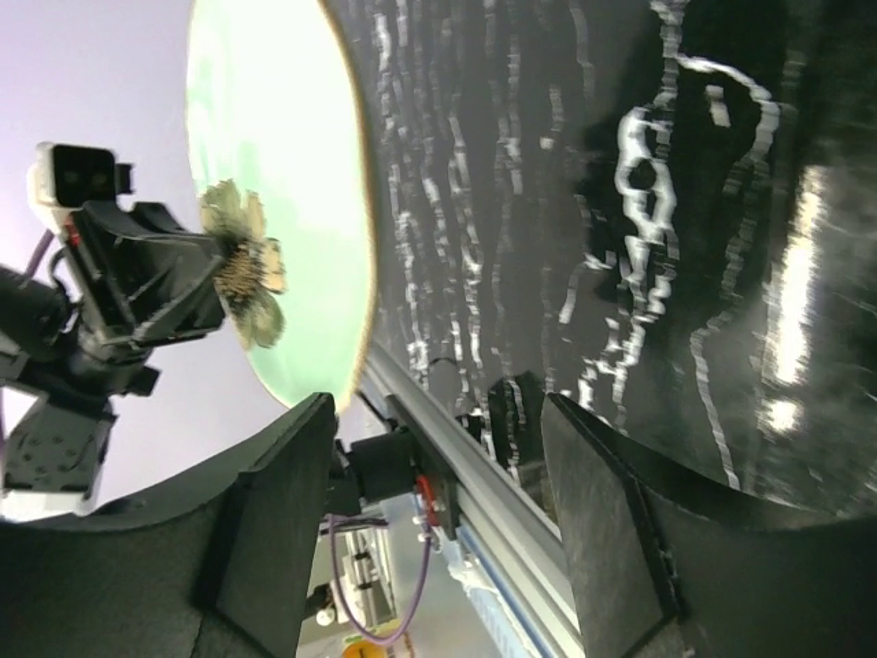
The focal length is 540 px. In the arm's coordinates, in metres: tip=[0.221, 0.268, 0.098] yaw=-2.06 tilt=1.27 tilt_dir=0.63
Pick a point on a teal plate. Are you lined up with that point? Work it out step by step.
Teal plate: at (278, 144)
Going straight down, the gripper lands at: (689, 355)
Gap right in the image ≈ -0.121 m
Gap up in the image ≈ 0.059 m
Image right, in the arm's axes = (cos(yaw), sin(yaw)) = (cos(-2.06), sin(-2.06)) = (-0.470, -0.883)
Image up, in the arm's axes = (-sin(yaw), cos(yaw)) = (0.883, -0.470)
Move = gap right × image right + gap up × image up = -0.121 × (-0.470, -0.883) + 0.059 × (0.883, -0.470) = (0.109, 0.079) m
Goal = tip + move = (0.221, 0.268) + (0.109, 0.079) = (0.330, 0.347) m
Length of the move = √(0.109² + 0.079²) = 0.135 m
Lined up (within 0.02 m)? 0.135 ≥ 0.02, so no
